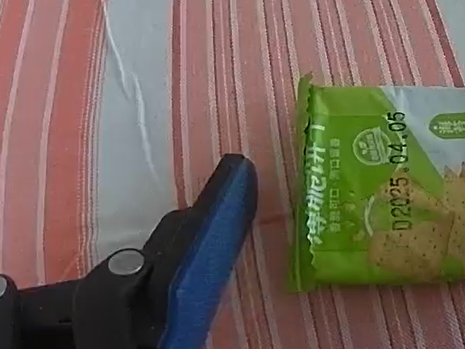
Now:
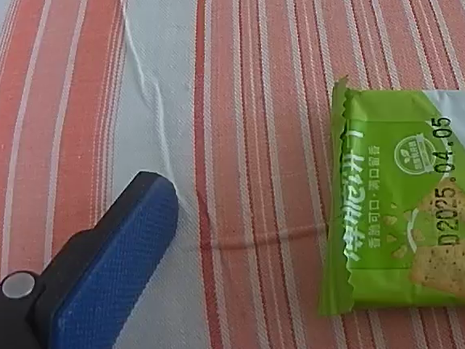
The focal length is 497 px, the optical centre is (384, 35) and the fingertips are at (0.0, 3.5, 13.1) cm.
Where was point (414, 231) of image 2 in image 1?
[371, 216]
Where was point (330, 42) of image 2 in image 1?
[296, 40]
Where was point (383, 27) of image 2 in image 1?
[345, 26]
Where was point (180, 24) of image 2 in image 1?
[156, 24]
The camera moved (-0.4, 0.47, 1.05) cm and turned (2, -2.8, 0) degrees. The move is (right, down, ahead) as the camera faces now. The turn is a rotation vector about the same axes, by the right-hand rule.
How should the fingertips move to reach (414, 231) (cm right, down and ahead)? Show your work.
Match in image 1: (371, 216)
Lens distortion: too large to triangulate
Depth ≈ 9.6 cm
Right of the camera ≈ 0.6 cm
Down from the camera ≈ 4.0 cm
Offset = (right, down, depth) − fingertips = (0.6, 4.0, 9.6) − (0.0, 3.5, 13.1) = (0.6, 0.5, -3.5) cm
Between the fingers? maybe
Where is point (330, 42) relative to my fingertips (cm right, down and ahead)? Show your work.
Match in image 1: (296, 40)
Lens distortion: small
Corrected for the turn = (296, 40) rotated by (-2, 2.8, 0) degrees = (321, 57)
Shift in y = 57 − 42 = 15 px
Pixels from centre = 57 − 35 = 22 px
Depth = (focal length × move down − pixels from centre × move ahead) ÷ shift = (497 × 0.47 − 22 × 1.05) ÷ 15 = (233.59 − 23.1) ÷ 15 = 210.49 ÷ 15 = 14.0 cm
Right of the camera = (x − centre x) × depth ÷ focal length = (330 − 384) × 14.0 ÷ 497 = -1.5 cm
Down from the camera = (y − centre y) × depth ÷ focal length = (42 − 35) × 14.0 ÷ 497 = 0.2 cm
Offset = (right, down, depth) − fingertips = (-1.5, 0.2, 14.0) − (0.0, 3.5, 13.1) = (-1.5, -3.3, 0.9) cm
Between the fingers? no
